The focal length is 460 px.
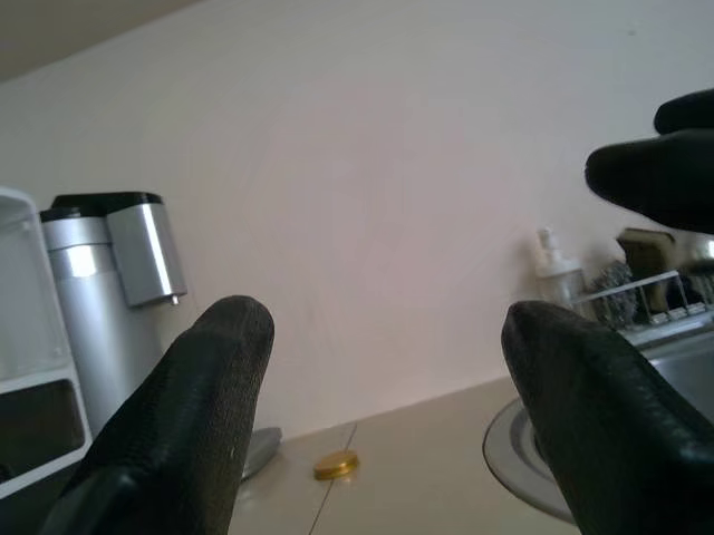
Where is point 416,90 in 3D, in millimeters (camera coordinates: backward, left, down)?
(-791, -96, -306)

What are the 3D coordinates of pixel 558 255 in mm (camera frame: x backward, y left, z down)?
(-646, -278, -17)

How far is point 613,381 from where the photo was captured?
6.5 cm

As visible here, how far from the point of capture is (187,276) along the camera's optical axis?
75.0cm

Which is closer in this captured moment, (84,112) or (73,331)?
(73,331)

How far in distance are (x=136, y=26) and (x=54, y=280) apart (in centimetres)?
54.7

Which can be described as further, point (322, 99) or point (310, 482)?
point (322, 99)

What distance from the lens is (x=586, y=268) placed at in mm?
643

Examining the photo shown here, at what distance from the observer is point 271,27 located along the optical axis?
0.813 metres

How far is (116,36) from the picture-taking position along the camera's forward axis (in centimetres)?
83.8

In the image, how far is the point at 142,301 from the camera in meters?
0.604

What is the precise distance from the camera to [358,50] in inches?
31.65

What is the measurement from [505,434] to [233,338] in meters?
0.428

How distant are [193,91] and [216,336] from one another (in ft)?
2.770

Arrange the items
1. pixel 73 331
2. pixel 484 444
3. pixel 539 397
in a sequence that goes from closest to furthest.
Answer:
pixel 539 397, pixel 484 444, pixel 73 331

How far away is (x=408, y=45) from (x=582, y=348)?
2.731ft

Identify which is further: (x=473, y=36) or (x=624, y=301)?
(x=473, y=36)

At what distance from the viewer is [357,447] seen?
0.536m

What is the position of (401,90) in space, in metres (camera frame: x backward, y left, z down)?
(-0.794, -0.070, -0.307)

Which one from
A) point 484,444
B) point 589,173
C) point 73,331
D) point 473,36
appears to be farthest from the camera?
point 473,36

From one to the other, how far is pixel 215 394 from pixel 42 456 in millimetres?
481

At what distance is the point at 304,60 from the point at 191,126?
0.751 feet

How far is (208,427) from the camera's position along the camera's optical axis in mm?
63
